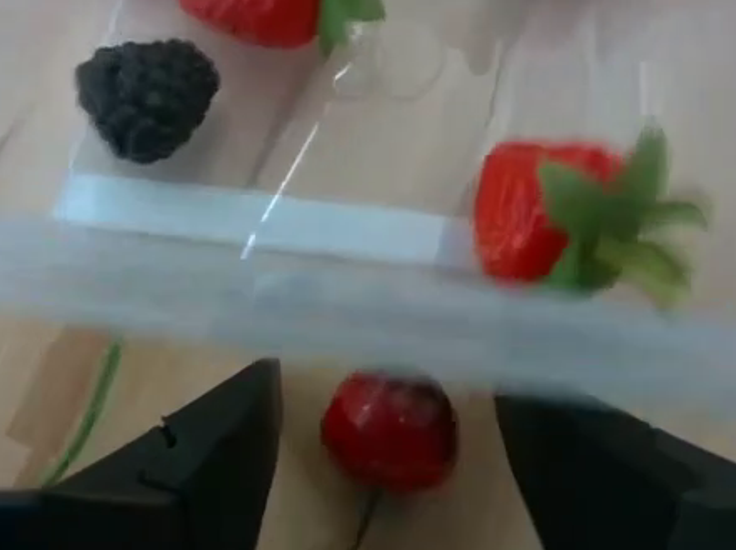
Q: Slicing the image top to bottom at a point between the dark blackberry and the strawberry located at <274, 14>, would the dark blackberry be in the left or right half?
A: left
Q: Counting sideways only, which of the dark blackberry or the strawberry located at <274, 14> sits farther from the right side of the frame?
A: the dark blackberry
